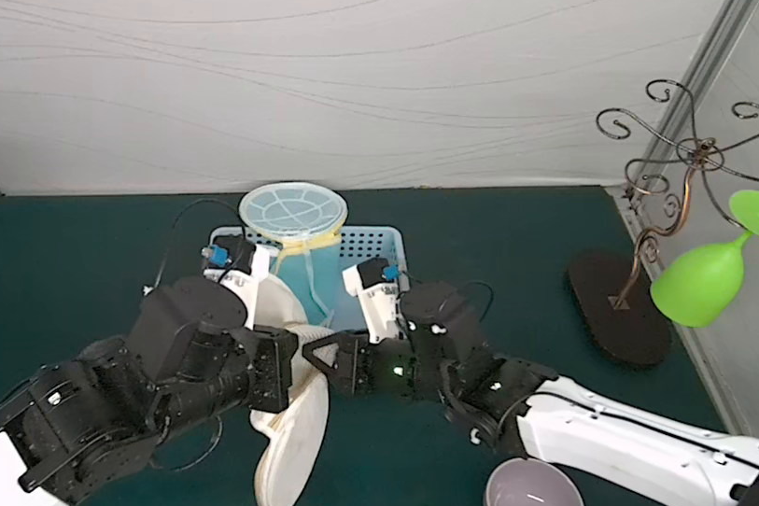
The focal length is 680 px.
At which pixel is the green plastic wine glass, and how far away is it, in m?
(700, 283), 0.815 m
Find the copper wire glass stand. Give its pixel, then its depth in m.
(621, 304), 1.056 m
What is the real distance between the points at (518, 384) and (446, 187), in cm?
70.1
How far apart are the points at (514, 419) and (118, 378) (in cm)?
34.2
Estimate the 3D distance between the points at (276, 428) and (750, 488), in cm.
38.5
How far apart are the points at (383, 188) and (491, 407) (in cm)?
69.0
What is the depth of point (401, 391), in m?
0.70
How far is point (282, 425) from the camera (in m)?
0.67
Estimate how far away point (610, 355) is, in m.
1.01
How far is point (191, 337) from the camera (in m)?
0.46
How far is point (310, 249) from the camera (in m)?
1.03
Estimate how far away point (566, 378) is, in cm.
61.0
